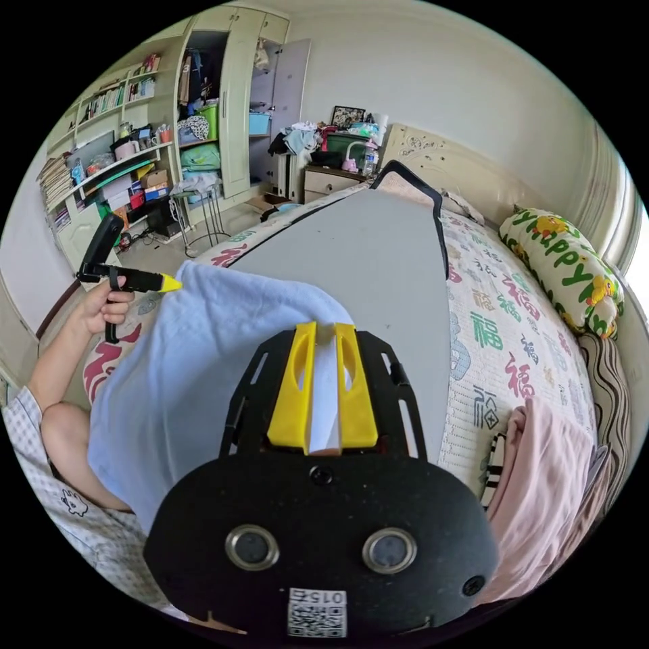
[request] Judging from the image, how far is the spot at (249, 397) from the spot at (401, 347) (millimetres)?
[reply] 271
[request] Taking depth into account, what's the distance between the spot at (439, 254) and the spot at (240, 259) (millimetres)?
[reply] 643
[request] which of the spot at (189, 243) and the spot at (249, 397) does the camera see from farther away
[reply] spot at (189, 243)
